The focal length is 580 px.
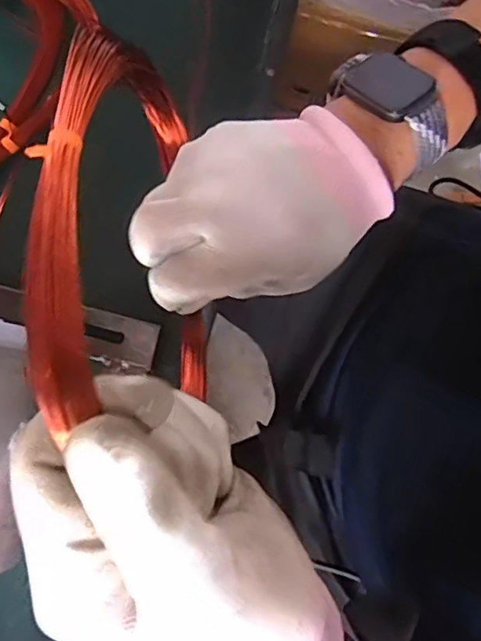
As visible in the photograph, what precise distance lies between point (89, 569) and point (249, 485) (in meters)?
0.081

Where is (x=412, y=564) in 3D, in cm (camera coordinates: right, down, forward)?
(8.7, 12.1, 33.2)

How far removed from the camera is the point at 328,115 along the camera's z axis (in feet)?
0.954

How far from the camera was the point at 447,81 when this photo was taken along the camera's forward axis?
0.292m

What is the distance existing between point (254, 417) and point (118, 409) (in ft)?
3.372

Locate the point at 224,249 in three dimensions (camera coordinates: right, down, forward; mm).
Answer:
(-7, -31, 246)

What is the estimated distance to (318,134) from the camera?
0.285 m

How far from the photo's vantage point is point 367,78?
284mm

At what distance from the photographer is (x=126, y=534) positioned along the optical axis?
173mm

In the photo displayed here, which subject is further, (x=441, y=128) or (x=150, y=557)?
(x=441, y=128)

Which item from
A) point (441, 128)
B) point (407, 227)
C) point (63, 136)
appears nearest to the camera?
point (63, 136)

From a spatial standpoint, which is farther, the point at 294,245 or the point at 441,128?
the point at 441,128

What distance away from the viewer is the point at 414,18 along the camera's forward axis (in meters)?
0.693

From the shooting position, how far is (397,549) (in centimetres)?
35.0

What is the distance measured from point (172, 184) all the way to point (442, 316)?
0.309 metres

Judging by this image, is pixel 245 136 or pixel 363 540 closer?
pixel 245 136

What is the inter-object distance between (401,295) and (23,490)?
390 millimetres

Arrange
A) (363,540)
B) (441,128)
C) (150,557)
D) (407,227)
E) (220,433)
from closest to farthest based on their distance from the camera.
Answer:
(150,557)
(220,433)
(441,128)
(363,540)
(407,227)

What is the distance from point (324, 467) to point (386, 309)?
138 millimetres

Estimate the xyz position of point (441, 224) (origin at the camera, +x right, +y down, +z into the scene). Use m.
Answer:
(0.167, -0.083, 0.494)

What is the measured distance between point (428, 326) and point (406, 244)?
2.75 inches

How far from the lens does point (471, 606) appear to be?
289 millimetres

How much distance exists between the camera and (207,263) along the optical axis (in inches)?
9.70
